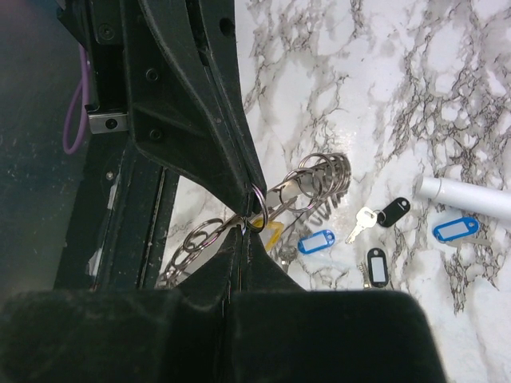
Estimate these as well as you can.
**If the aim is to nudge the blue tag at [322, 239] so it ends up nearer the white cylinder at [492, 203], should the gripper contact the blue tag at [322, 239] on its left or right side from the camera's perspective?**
left

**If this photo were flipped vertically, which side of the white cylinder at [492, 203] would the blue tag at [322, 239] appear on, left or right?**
left

